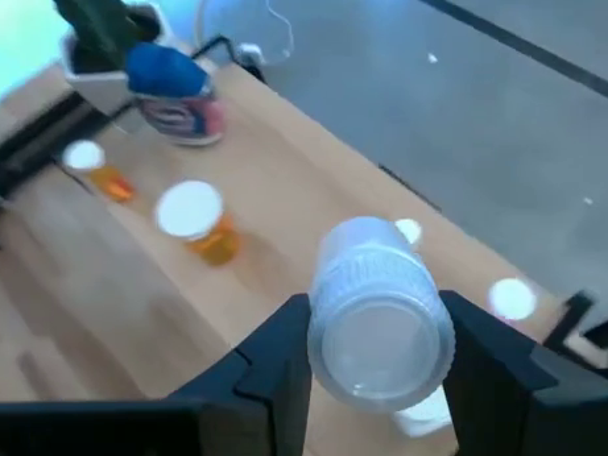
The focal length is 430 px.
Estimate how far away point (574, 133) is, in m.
1.546
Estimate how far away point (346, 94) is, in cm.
171.4
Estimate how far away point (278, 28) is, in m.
1.907
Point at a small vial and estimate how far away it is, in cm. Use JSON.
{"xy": [83, 158], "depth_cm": 33.9}
